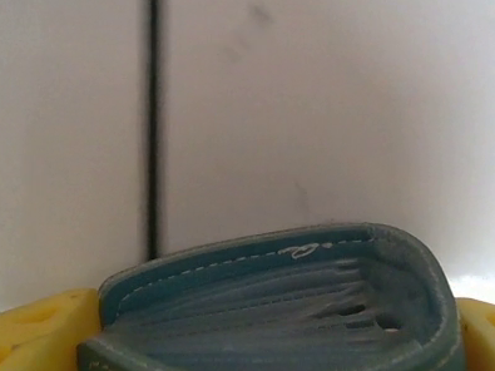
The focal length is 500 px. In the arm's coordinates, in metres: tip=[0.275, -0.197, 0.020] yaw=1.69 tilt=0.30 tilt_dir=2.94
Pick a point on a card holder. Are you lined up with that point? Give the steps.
Card holder: pixel (267, 349)
Where the gripper would land: (272, 318)
Gap right in the picture ≈ -0.002 m
Gap up in the picture ≈ 0.001 m
Picture right, in the arm's axes = (cos(yaw), sin(yaw)) = (cos(1.69), sin(1.69)) = (-0.119, 0.993)
Picture up, in the arm's axes = (-sin(yaw), cos(yaw)) = (-0.993, -0.119)
Move = gap right × picture right + gap up × picture up = -0.002 × (-0.119, 0.993) + 0.001 × (-0.993, -0.119) = (-0.001, -0.002) m
Target = tip + move = (0.275, -0.197) + (-0.001, -0.002) = (0.274, -0.199) m
Distance to move = √((-0.001)² + (-0.002)²) = 0.002 m
Lined up (within 0.02 m)? 0.002 < 0.02, so yes
